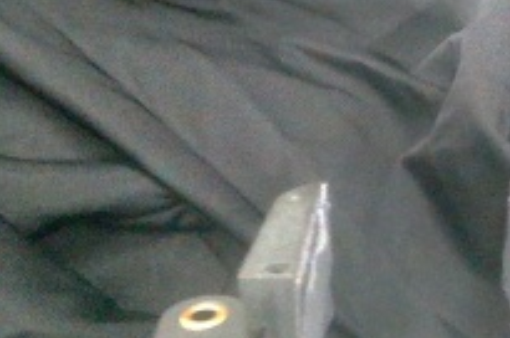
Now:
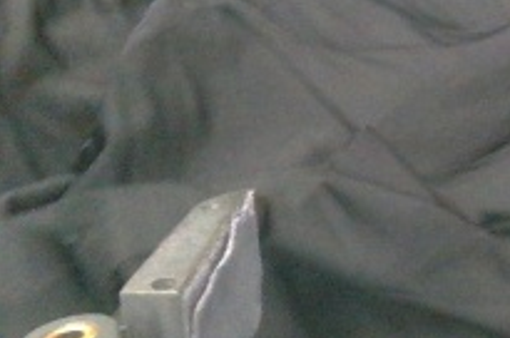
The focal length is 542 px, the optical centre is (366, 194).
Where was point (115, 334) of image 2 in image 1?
on the gripper
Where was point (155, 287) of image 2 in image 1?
on the gripper
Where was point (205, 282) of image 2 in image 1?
on the gripper
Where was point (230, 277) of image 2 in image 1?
on the gripper
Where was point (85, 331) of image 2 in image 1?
on the gripper
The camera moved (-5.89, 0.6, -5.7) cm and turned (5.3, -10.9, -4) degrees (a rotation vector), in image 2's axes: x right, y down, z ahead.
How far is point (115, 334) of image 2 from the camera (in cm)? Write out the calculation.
Same point in image 1: it moves with the camera, so can't triangulate
Depth by eye ~ 6.4 cm
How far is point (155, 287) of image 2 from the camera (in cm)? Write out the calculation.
Same point in image 1: it moves with the camera, so can't triangulate
Depth by eye ~ 7.0 cm
